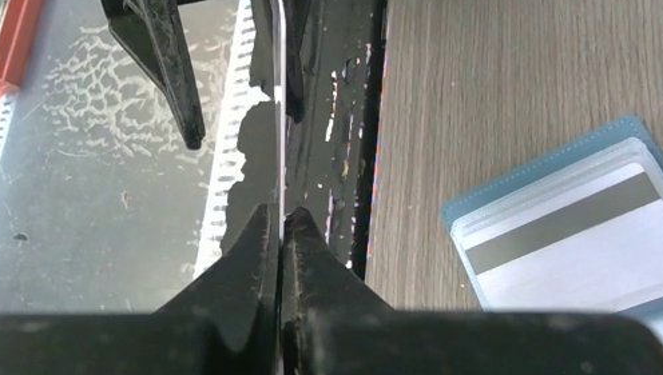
**Question:** The spot at pixel [30, 324] or the spot at pixel [47, 204]: which one is farther away from the camera?
**Answer:** The spot at pixel [47, 204]

**Question:** Depth to the spot at pixel [181, 170], please. (in centimeters)
**Answer:** 44.3 centimetres

**Question:** Tell me the distance from the viewpoint to the spot at pixel [635, 183]. (in centimeters)
**Answer:** 25.4 centimetres

**Question:** delta depth the spot at pixel [141, 178] vs the spot at pixel [594, 302]? (in centimeters)
**Answer:** 20.9 centimetres

**Question:** Would the spot at pixel [227, 310] be more than 10 centimetres from the camera in this shot? (Y/N)
**Answer:** N

